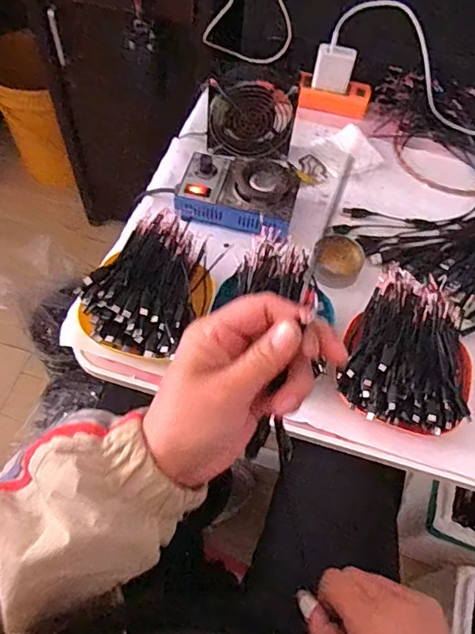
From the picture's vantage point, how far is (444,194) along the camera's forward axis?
0.719 m

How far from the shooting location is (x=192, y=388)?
27.5 cm

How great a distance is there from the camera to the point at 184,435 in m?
0.271

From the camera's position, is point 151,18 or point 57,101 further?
point 57,101

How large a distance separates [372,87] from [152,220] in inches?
17.31

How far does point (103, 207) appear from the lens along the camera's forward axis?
127.5 centimetres

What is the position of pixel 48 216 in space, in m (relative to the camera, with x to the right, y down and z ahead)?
(-0.540, -0.285, 1.424)

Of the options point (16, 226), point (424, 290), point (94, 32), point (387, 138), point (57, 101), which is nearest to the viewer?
point (424, 290)

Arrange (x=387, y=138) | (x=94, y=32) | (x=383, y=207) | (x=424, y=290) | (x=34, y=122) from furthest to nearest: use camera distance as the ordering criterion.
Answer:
(x=34, y=122)
(x=94, y=32)
(x=387, y=138)
(x=383, y=207)
(x=424, y=290)

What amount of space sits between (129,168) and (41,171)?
392mm

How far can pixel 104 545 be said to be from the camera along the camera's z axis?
264mm

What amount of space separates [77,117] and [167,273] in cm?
71.5

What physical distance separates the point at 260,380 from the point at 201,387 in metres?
0.034

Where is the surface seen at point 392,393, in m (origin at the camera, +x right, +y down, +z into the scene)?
(0.152, 0.076, 0.493)

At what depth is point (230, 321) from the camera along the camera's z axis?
28.7 cm

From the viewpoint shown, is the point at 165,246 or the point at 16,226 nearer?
the point at 165,246

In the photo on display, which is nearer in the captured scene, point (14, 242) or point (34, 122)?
point (34, 122)

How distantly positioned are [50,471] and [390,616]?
0.252 metres

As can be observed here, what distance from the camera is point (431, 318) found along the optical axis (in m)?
0.537

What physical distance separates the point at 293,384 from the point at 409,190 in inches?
20.91

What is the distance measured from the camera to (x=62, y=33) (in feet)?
2.980

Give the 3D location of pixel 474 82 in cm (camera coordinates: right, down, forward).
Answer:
(35.6, -35.4, 76.9)

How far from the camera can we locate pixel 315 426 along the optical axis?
512 millimetres
